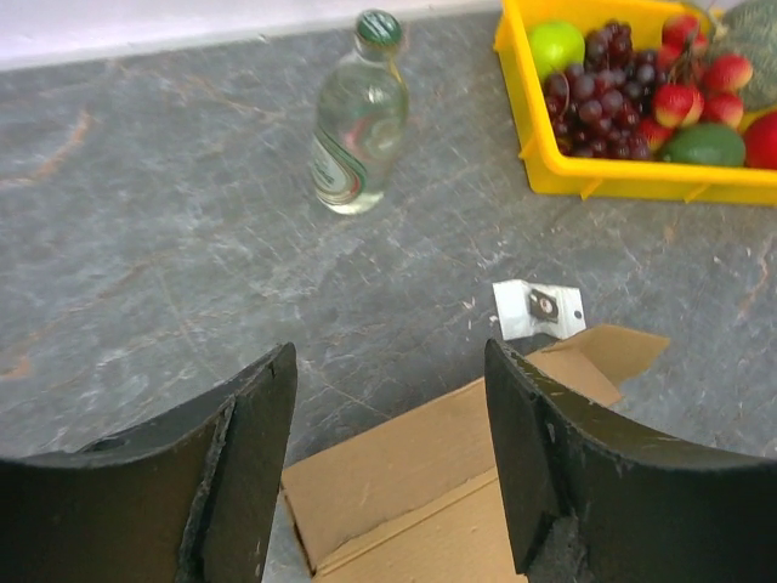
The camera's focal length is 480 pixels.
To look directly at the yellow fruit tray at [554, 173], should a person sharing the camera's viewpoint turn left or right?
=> Right
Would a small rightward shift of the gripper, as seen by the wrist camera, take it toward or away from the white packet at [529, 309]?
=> Toward
